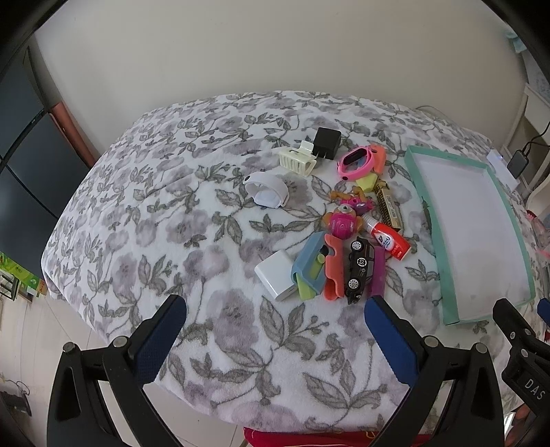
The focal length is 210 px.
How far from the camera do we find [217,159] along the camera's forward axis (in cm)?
35.9

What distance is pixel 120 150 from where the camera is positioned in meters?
0.500

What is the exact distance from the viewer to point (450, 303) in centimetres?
17.1

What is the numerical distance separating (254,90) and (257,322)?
0.630 m

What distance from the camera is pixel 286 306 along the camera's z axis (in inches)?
8.81

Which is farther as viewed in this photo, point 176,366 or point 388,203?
point 388,203

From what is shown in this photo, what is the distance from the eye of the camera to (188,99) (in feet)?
1.981

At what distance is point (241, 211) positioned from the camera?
297 millimetres

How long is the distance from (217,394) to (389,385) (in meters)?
0.187

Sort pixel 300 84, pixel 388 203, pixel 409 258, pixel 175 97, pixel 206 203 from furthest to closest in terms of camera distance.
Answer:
pixel 175 97 > pixel 300 84 > pixel 206 203 > pixel 388 203 > pixel 409 258

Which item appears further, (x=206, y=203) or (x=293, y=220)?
(x=206, y=203)

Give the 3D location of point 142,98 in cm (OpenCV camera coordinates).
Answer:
(-54.9, -57.5, 61.5)

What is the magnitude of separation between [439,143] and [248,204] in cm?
43.5

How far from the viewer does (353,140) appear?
34.8 cm

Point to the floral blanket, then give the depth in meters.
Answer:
[213, 213], 0.302 meters

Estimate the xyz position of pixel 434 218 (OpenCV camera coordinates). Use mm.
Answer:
(214, -24, 222)

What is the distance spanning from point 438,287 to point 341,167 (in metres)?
0.223

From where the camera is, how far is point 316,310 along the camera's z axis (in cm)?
21.8
